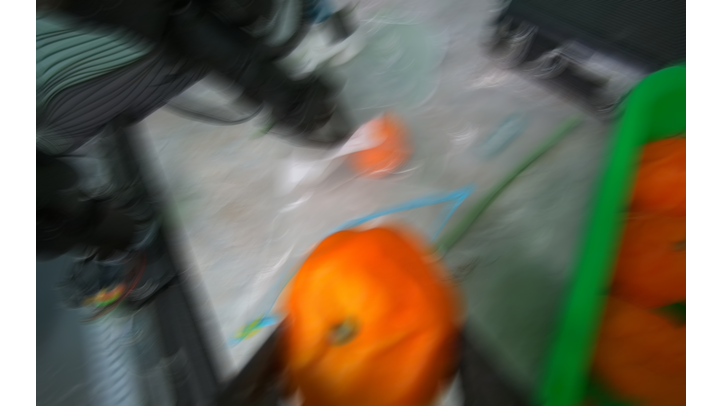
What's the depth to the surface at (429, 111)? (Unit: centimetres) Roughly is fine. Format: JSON {"value_cm": 33}
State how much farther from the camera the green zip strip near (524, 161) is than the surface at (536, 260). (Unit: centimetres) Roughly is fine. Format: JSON {"value_cm": 4}
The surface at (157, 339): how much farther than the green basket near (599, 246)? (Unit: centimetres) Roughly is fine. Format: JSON {"value_cm": 12}
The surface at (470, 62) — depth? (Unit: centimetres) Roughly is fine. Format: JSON {"value_cm": 36}
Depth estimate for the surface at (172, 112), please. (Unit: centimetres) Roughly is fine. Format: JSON {"value_cm": 44}
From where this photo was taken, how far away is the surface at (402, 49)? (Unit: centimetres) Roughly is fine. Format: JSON {"value_cm": 37}
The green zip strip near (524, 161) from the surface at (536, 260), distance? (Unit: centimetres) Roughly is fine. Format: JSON {"value_cm": 11}
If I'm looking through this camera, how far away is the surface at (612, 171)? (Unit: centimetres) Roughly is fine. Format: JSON {"value_cm": 17}
